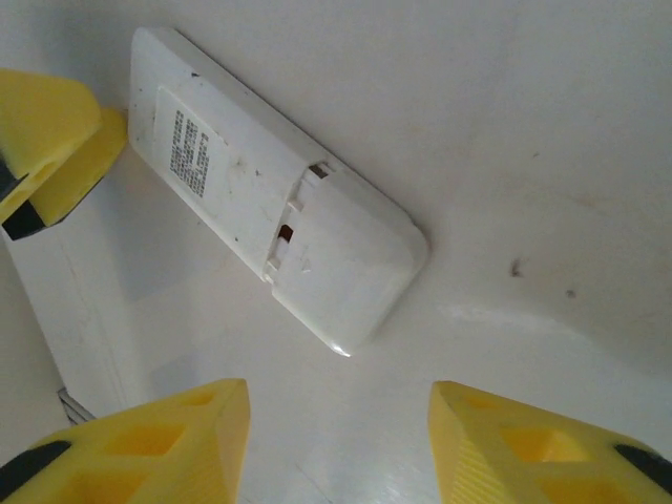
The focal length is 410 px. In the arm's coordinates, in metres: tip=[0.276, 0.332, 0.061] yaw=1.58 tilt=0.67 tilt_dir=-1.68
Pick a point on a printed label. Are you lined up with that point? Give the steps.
Printed label: pixel (189, 147)
Spot straight below the gripper: (429, 319)
Offset right in the picture ≈ -0.089 m
Offset up in the picture ≈ 0.046 m
Picture right, in the arm's axes = (cos(yaw), sin(yaw)) = (cos(1.58), sin(1.58)) = (-0.009, 1.000)
Picture up, in the arm's axes = (-sin(yaw), cos(yaw)) = (-1.000, -0.009)
Move = offset right × picture right + offset up × picture up = -0.089 × (-0.009, 1.000) + 0.046 × (-1.000, -0.009) = (-0.045, -0.089) m
Goal = tip + move = (0.276, 0.332) + (-0.045, -0.089) = (0.231, 0.243) m
Distance to move = √((-0.045)² + (-0.089)²) = 0.100 m
Lined up (within 0.02 m)? 0.100 ≥ 0.02, so no
